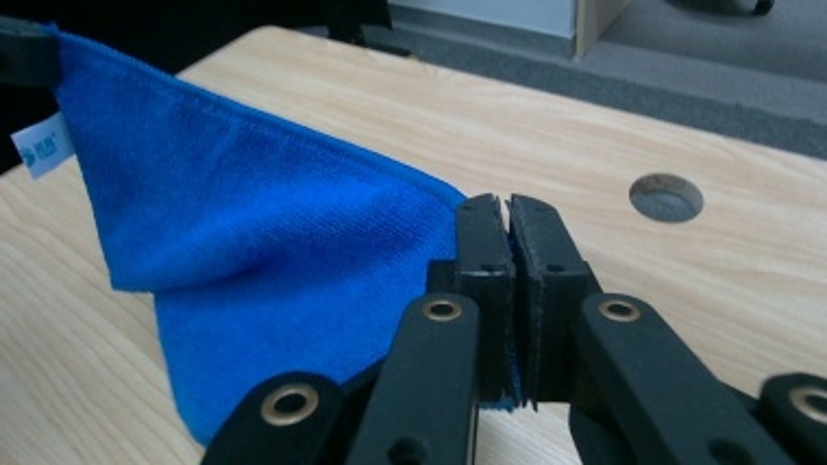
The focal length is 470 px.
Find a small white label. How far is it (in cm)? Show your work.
Position in the image: (42, 140)
Edge pixels: (36, 125), (56, 165)
Apparent span = √((56 - 36)² + (165 - 125)²) = 45 px
Physical span ≈ 1.9 cm
Distance = focal length · physical span / apparent span = 470 · 1.9 / 45 = 19.8 cm
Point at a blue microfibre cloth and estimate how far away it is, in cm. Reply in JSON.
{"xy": [203, 170], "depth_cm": 21.7}
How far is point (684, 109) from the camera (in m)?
1.308
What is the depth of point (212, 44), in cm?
142.0
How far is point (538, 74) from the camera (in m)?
1.517
